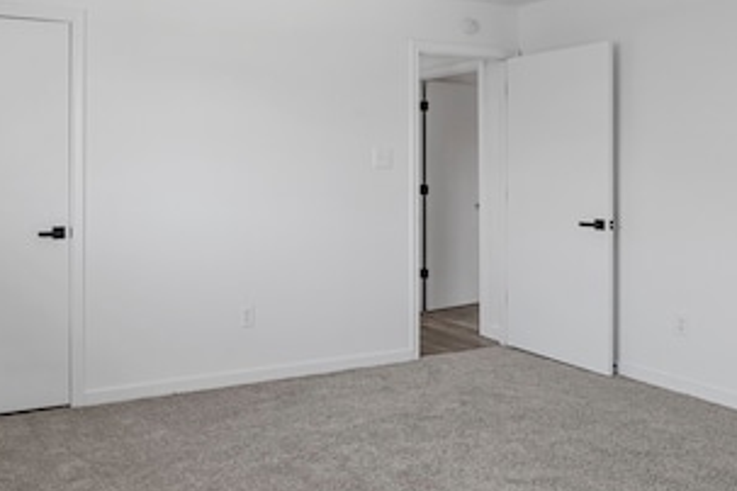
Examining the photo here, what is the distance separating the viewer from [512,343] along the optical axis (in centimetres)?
576

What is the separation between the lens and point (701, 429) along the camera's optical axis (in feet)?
13.7

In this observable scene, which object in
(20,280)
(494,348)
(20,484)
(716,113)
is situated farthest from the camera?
(494,348)

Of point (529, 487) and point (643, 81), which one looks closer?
point (529, 487)

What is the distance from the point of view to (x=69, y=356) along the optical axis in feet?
13.0

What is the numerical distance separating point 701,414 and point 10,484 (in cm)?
342

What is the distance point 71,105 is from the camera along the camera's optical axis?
3.83 metres

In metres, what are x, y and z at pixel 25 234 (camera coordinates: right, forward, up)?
(-1.78, 3.77, 0.05)

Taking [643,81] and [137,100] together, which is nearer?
[137,100]

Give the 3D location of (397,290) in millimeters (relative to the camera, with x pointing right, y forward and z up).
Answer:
(164, 5193, -280)

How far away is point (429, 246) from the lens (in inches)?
281

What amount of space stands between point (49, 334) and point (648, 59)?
3.78 m

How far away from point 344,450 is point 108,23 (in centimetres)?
250

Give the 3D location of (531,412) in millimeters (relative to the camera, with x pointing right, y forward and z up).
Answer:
(815, 4326, -851)

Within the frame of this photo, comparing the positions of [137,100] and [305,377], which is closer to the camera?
[137,100]

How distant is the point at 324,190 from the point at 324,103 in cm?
55

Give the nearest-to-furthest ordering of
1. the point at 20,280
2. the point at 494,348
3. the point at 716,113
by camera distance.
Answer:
the point at 20,280, the point at 716,113, the point at 494,348

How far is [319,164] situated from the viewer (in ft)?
15.7

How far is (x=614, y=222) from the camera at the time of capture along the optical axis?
16.4 feet

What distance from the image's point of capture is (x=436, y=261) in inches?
283

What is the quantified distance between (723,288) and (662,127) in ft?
3.12

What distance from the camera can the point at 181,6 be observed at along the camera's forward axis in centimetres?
416

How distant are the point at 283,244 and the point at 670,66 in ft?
8.07
